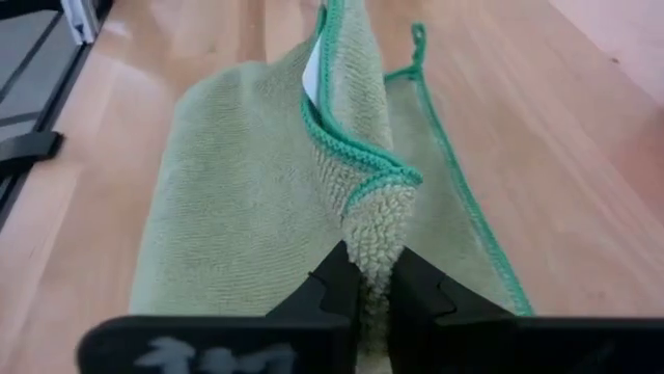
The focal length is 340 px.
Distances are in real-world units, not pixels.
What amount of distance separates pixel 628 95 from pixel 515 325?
243mm

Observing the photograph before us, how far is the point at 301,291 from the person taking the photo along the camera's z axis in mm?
67

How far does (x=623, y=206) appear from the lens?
0.165 m

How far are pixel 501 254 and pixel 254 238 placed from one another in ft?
0.406

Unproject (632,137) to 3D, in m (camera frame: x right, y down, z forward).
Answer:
(0.168, -0.029, 0.186)

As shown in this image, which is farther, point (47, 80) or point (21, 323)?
point (47, 80)

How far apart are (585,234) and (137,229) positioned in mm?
244

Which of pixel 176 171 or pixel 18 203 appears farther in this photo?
pixel 18 203

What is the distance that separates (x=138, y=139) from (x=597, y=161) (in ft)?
0.979

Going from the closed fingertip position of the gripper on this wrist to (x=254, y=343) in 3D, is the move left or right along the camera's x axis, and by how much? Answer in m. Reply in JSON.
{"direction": "left", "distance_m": 0.019}

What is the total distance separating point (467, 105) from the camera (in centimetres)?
21.9

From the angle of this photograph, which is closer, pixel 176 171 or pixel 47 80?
pixel 176 171

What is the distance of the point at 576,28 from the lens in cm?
24.6

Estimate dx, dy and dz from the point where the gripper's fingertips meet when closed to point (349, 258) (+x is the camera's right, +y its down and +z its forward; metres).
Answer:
(-0.006, -0.001, -0.025)

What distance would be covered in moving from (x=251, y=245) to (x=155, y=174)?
3.97 inches

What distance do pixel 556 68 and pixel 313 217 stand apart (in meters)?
0.194

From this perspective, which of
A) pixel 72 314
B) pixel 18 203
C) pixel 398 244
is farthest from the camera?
pixel 18 203

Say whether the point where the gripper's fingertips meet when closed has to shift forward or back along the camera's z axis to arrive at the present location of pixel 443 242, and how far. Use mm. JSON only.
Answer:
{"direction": "forward", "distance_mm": 58}

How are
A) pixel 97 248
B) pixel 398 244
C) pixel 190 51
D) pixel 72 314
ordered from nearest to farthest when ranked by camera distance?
1. pixel 398 244
2. pixel 72 314
3. pixel 97 248
4. pixel 190 51

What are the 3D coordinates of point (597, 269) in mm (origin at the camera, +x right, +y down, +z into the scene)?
(120, 37, 151)

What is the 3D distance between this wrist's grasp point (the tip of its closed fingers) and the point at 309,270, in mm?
63

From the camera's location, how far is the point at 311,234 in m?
0.175

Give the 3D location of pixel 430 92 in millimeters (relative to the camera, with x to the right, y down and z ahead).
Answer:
(67, -66, 231)

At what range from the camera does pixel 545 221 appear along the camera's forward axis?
16.7 cm

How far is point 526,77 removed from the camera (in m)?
0.225

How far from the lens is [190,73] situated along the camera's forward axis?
290 millimetres

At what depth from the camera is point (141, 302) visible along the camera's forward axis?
0.557 feet
